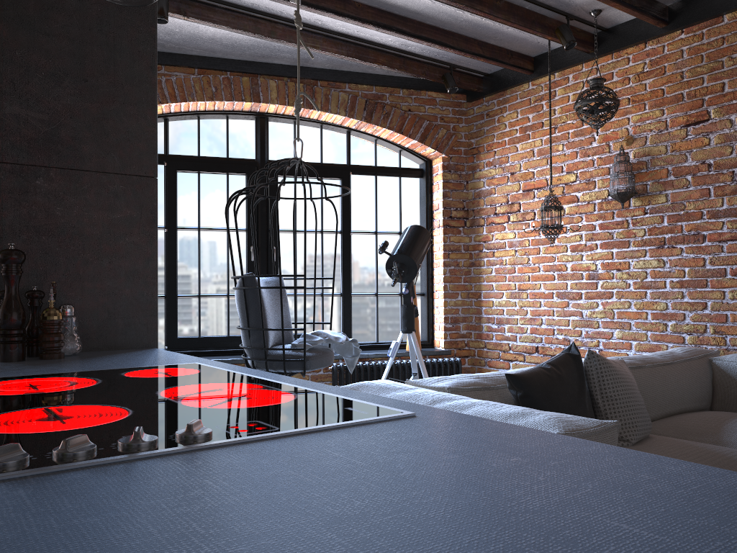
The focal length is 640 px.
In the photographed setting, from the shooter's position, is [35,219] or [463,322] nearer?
[35,219]

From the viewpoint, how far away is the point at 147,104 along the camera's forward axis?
6.13 ft

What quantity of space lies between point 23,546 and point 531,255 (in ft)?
15.2

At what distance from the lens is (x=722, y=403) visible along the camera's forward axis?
3.32 m

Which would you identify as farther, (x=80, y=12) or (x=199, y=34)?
(x=199, y=34)

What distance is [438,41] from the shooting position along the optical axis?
4.17 metres

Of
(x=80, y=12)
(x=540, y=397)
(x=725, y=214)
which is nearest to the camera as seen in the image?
(x=80, y=12)

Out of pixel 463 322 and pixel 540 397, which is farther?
pixel 463 322

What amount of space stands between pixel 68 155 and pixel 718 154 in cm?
347

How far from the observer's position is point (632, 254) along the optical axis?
4122mm

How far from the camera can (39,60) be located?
1705 millimetres

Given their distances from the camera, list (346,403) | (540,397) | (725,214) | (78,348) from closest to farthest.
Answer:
(346,403) < (78,348) < (540,397) < (725,214)

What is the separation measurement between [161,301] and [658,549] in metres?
42.4

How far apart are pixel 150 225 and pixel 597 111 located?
3.05m

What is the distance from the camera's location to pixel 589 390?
2562 millimetres

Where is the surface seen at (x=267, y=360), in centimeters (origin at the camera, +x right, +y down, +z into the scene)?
(-51, 40, 321)

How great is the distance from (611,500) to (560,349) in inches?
169

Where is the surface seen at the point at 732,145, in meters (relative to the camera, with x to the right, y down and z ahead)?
(2.07, -0.77, 3.63)

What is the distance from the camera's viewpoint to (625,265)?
13.7ft

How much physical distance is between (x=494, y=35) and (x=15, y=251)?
364cm

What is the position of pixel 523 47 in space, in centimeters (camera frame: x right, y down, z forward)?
(111, -166, 455)

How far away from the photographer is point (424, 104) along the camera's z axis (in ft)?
17.2

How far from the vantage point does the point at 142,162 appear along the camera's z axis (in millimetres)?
1857
